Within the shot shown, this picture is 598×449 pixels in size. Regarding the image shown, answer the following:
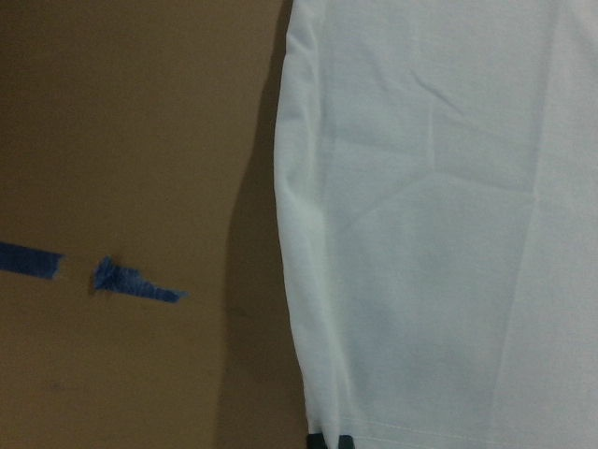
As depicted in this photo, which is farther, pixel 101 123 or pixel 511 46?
pixel 511 46

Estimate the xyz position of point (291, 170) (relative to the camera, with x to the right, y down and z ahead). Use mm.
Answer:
(-3, -25, 189)

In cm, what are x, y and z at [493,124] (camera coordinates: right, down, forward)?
(9.6, -5.0, 21.5)

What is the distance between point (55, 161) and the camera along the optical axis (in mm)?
169

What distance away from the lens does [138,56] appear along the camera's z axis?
0.582 ft

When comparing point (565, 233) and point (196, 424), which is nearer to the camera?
point (196, 424)

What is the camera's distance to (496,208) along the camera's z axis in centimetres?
21.4

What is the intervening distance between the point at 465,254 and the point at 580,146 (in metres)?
0.09

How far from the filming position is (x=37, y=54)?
16.9cm

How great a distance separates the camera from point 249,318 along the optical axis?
18.4 centimetres

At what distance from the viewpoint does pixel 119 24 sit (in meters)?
0.18

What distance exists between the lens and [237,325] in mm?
183

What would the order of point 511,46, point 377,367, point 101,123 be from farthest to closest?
point 511,46 → point 377,367 → point 101,123

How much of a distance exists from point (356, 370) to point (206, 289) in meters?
0.07

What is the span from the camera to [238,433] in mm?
182

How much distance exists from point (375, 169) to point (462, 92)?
6.0cm

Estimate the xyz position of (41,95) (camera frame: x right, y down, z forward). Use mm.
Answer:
(-100, -51, 169)

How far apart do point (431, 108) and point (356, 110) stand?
0.04m

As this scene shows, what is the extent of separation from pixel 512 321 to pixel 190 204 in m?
0.16

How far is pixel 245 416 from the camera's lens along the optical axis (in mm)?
183

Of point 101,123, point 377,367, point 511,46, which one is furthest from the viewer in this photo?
point 511,46

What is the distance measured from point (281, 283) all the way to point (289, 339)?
0.079ft
